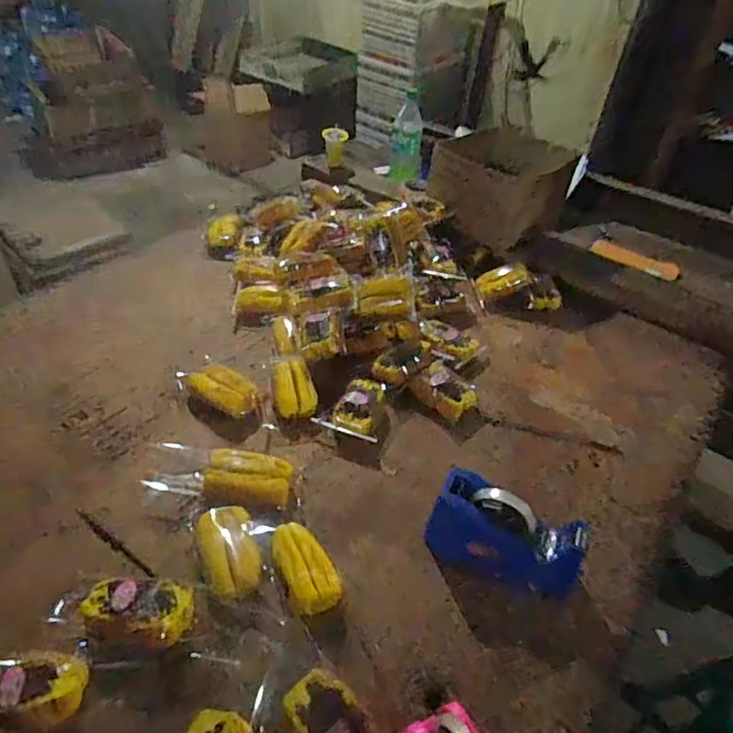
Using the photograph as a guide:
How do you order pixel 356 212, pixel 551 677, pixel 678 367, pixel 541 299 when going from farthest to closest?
1. pixel 356 212
2. pixel 541 299
3. pixel 678 367
4. pixel 551 677

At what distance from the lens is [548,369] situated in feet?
3.50

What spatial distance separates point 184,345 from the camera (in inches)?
41.31

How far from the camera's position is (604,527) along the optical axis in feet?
2.73

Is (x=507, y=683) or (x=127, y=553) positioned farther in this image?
(x=127, y=553)

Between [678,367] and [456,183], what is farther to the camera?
[456,183]

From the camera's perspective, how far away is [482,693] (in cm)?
64.9

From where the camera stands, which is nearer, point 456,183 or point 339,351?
point 339,351

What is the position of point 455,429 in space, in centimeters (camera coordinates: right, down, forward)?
(14.8, 10.5, 92.8)

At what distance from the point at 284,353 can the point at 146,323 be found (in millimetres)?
296

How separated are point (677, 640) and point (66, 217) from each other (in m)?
2.52

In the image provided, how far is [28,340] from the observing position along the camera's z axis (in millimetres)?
1000

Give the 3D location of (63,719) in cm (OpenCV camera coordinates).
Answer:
(-30.9, 36.0, 56.9)

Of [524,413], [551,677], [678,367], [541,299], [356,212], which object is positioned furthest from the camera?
[356,212]

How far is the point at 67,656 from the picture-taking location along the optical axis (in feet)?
1.95

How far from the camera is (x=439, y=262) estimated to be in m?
1.16

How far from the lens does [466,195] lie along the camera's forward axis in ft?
4.27

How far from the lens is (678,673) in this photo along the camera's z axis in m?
0.62

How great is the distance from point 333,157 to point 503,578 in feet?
4.11

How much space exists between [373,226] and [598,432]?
0.58m

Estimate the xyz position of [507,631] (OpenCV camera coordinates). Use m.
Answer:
(0.170, 0.320, 0.677)

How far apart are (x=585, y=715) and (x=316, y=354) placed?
61.9 centimetres

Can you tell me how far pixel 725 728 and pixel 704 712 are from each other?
0.02m
